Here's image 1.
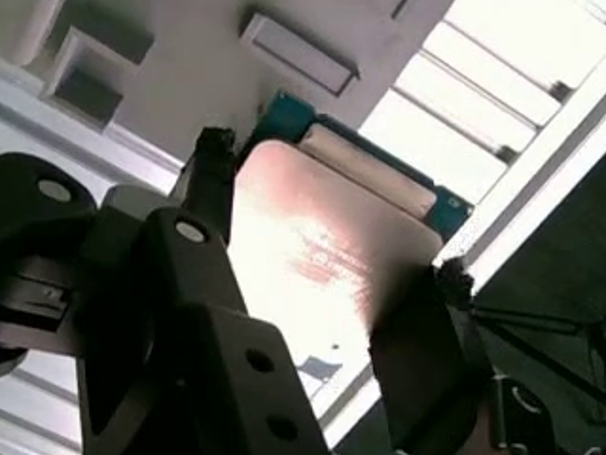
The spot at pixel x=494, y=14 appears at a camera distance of 368 millimeters.
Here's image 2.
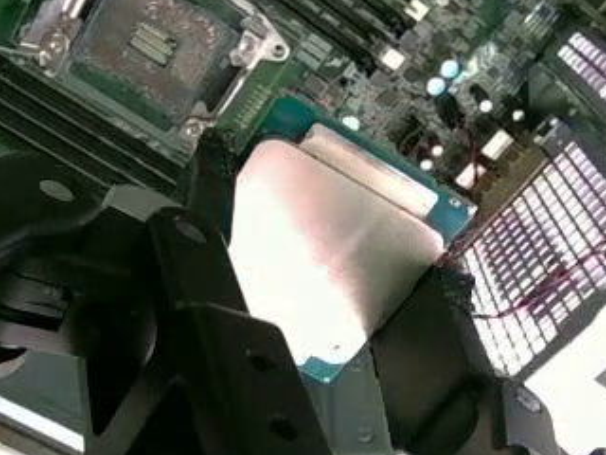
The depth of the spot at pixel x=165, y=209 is 112 millimeters.
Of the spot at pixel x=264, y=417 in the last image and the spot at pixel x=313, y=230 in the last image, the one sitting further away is the spot at pixel x=313, y=230 in the last image.
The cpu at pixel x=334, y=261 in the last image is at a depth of 147 millimeters.
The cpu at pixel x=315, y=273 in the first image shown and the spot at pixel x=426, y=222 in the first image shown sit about 24 millimeters from each other.
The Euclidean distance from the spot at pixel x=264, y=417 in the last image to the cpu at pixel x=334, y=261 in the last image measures 72 millimeters.
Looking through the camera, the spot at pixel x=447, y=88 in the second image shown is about 346 millimeters away.
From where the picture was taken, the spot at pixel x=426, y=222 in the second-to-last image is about 144 millimeters away.
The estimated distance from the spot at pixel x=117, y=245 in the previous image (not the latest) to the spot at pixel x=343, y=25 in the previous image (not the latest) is 274 millimeters.
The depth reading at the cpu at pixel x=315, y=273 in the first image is 149 millimeters.
